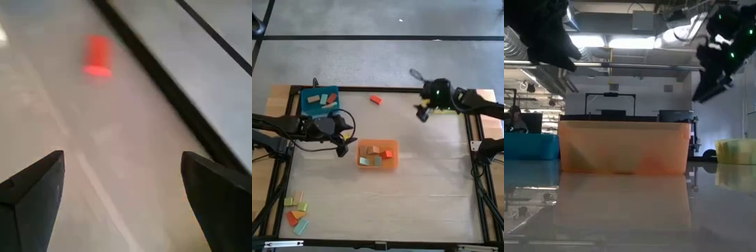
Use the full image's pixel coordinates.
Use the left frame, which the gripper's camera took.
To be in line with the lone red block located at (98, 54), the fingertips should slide 0.5 inches to the left.
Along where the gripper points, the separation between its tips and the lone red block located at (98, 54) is 9.8 inches.
